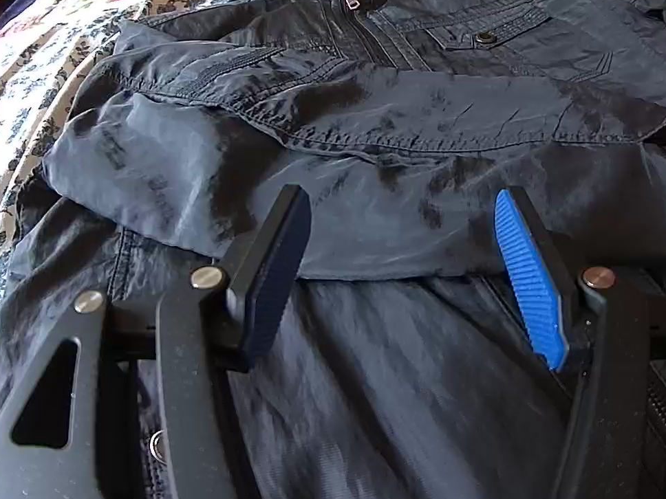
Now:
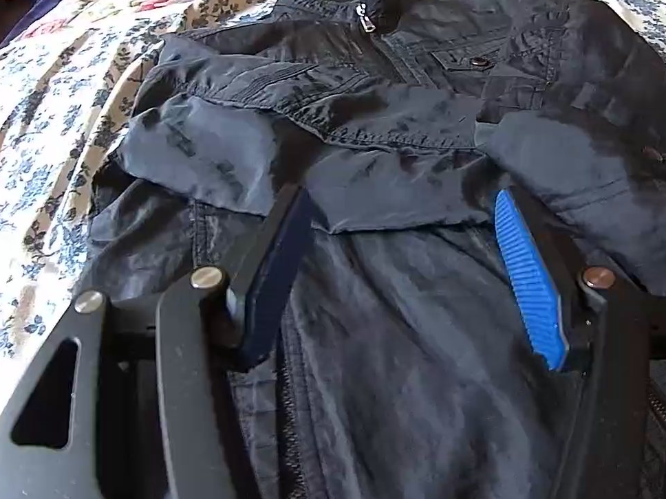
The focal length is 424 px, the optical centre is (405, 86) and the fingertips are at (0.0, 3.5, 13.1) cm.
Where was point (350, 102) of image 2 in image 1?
[320, 93]
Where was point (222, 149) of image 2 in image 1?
[157, 160]
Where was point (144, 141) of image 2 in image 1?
[72, 150]
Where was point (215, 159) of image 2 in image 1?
[146, 173]
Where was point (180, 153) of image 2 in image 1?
[109, 165]
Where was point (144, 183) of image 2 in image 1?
[67, 203]
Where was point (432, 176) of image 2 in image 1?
[426, 196]
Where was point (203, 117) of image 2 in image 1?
[142, 119]
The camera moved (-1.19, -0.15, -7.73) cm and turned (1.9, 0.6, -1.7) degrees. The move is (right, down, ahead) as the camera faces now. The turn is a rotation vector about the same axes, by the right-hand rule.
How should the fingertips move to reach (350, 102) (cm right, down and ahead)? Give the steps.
Same point in image 1: (320, 93)
Lens distortion: small
Without the rotation = (320, 93) rotated by (-1.9, -0.6, 1.7) degrees = (315, 105)
Disparity in x = 315 − 350 = -35 px
Pixels from centre = 315 − 405 = -90 px
Depth = (focal length × move right − pixels from centre × move ahead) / disparity = (424 × (-1.19) − (-90) × (-7.73)) / (-35) = (-504.56 − 695.7) / (-35) = -1200.26 / (-35) = 34.3 cm
Right of the camera = (x − centre x) × depth / focal length = (350 − 405) × 34.3 / 424 = -4.4 cm
Down from the camera = (y − centre y) × depth / focal length = (102 − 86) × 34.3 / 424 = 1.3 cm
Offset = (right, down, depth) − fingertips = (-4.4, 1.3, 34.3) − (0.0, 3.5, 13.1) = (-4.4, -2.2, 21.2) cm
If I closed now, would that point be between the fingertips? no
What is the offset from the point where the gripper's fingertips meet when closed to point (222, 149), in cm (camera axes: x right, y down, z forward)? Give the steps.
Same point in image 1: (157, 160)
Lens distortion: too large to triangulate
Depth ≈ 27.9 cm
Right of the camera ≈ -13.0 cm
Down from the camera ≈ 4.5 cm
Offset = (right, down, depth) − fingertips = (-13.0, 4.5, 27.9) − (0.0, 3.5, 13.1) = (-13.0, 1.0, 14.8) cm
If I closed now, would that point be between the fingertips? no
